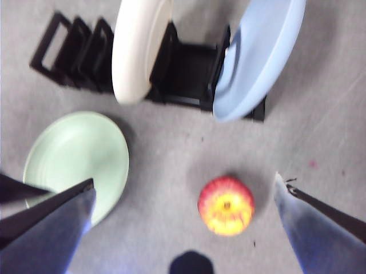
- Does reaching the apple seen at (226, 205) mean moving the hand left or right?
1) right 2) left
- 1) right
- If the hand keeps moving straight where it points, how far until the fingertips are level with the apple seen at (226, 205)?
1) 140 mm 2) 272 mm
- 1) 140 mm
